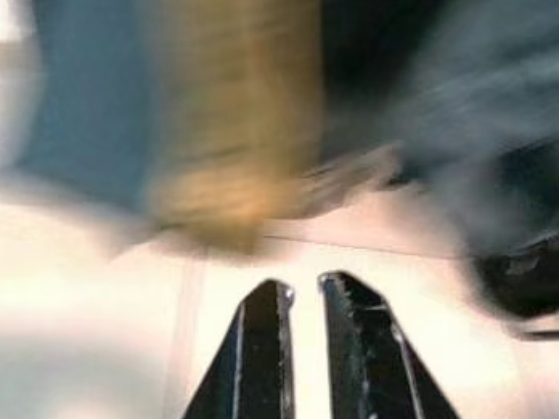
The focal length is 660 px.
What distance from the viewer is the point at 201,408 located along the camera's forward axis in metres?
0.079

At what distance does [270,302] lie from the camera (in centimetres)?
9.8

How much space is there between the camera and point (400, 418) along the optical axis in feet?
0.244

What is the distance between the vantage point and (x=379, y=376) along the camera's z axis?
3.13 inches

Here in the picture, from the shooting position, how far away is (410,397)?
7.6 centimetres

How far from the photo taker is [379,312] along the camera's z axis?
0.297 ft

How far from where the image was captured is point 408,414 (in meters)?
0.074

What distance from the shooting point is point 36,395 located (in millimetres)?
881

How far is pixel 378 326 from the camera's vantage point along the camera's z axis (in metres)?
0.087
